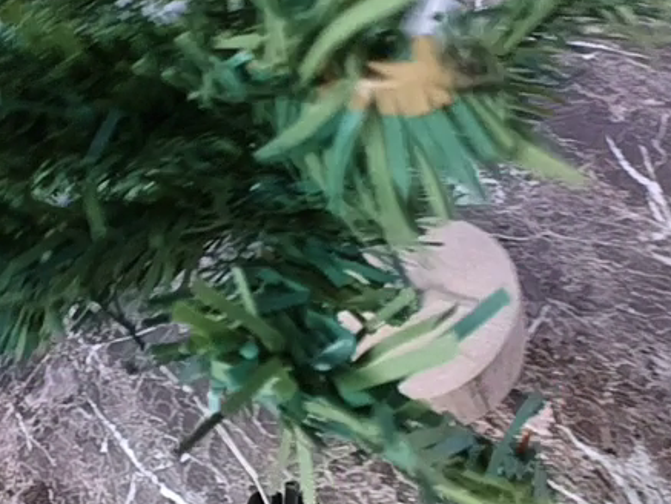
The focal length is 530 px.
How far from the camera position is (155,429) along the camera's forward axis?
0.312m

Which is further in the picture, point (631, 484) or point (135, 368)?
point (135, 368)

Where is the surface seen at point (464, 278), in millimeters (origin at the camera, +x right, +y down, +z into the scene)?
(52, 11, 207)

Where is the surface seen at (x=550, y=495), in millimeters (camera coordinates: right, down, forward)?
(98, 108, 206)

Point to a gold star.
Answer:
(410, 80)

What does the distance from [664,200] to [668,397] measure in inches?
4.46

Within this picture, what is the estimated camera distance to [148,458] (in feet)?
0.988

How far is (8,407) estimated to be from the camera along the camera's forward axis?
0.382 metres

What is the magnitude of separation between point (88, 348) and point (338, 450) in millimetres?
235

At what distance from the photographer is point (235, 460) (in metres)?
0.278

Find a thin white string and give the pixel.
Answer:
(264,498)

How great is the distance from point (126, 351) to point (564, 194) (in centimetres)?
31.7

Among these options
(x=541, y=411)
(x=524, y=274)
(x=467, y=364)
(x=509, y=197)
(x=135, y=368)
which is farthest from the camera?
(x=135, y=368)

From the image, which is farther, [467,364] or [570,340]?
[570,340]

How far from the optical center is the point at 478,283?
0.207m

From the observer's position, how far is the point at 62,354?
0.391 metres

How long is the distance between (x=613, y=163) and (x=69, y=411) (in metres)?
0.413

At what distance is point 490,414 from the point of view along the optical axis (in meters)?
0.239

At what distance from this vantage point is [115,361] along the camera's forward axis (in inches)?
14.22
